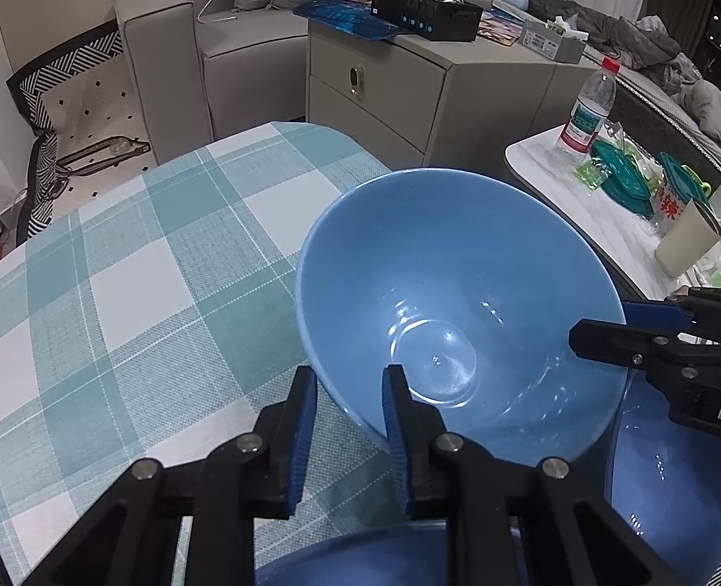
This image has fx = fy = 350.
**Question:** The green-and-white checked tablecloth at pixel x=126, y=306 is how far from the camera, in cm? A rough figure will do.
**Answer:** 22 cm

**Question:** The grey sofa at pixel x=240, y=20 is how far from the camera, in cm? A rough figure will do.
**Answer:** 85 cm

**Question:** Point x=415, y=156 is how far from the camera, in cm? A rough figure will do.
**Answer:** 59 cm

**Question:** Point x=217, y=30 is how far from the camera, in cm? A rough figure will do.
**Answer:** 79 cm

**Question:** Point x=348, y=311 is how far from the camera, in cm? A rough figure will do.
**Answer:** 18 cm

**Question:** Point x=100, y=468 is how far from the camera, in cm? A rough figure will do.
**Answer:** 15 cm

